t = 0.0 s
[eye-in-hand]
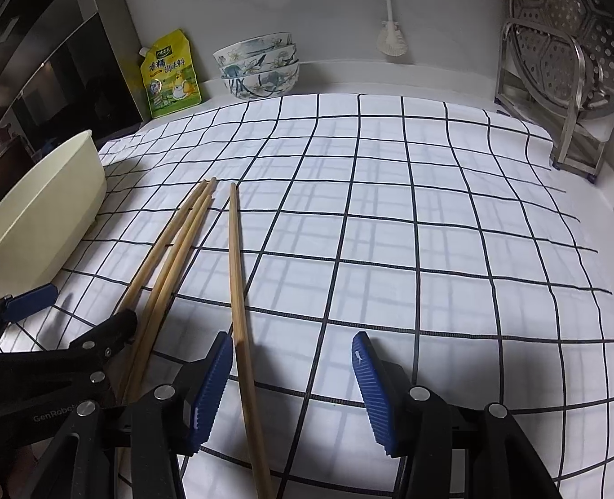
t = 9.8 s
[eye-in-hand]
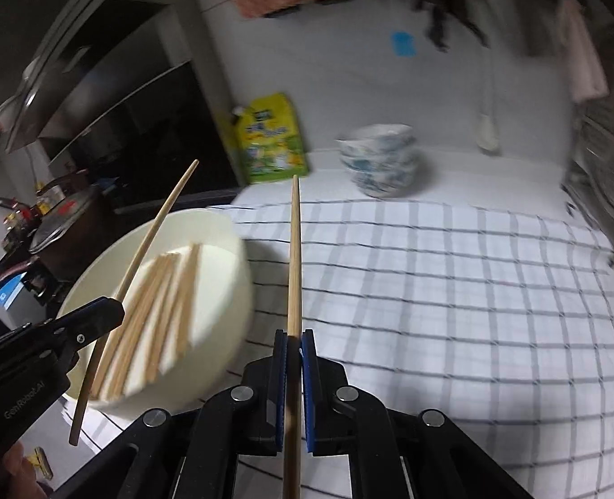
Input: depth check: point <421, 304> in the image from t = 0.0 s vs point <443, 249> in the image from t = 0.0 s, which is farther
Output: point <443, 249> in the image from t = 0.0 s
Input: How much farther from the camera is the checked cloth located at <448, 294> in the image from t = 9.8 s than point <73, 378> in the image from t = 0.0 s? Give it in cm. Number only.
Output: 18.8
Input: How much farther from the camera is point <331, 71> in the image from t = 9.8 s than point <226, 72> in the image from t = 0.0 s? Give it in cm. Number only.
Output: 10.2
